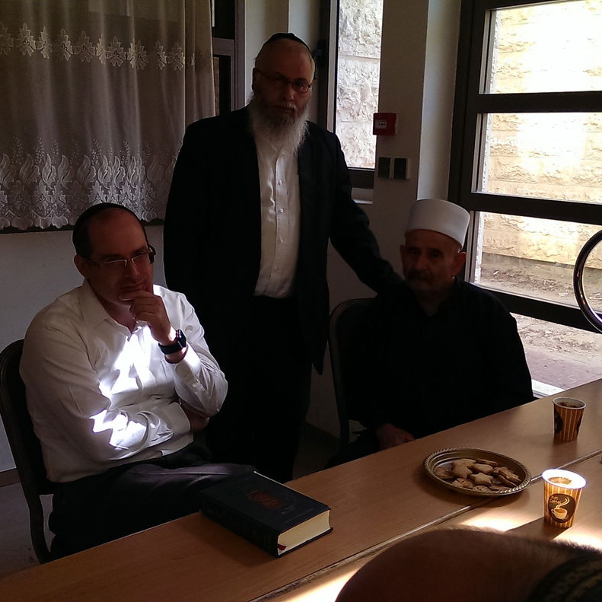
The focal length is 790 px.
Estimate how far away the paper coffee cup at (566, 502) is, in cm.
154.7
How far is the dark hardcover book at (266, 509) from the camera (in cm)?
151.9
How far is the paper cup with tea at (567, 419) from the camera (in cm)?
199.2
